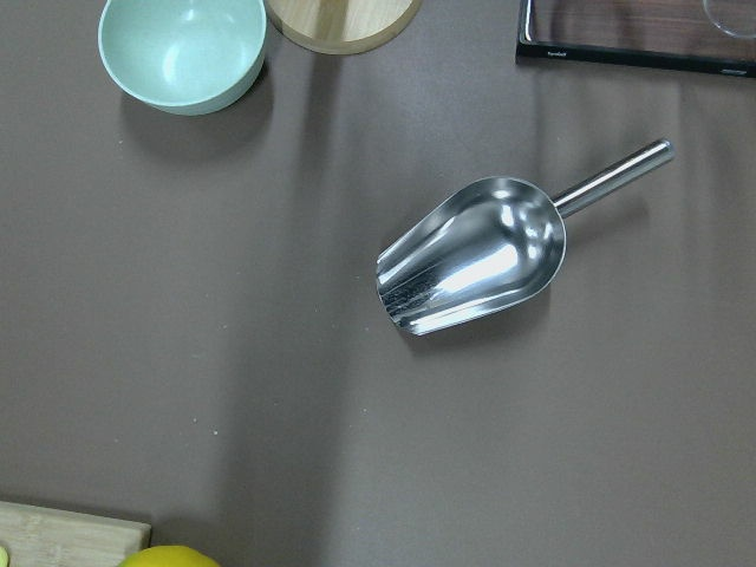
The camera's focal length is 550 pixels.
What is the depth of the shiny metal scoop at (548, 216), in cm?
40.2
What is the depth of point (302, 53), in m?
0.482
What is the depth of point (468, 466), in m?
0.415
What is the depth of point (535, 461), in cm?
41.3
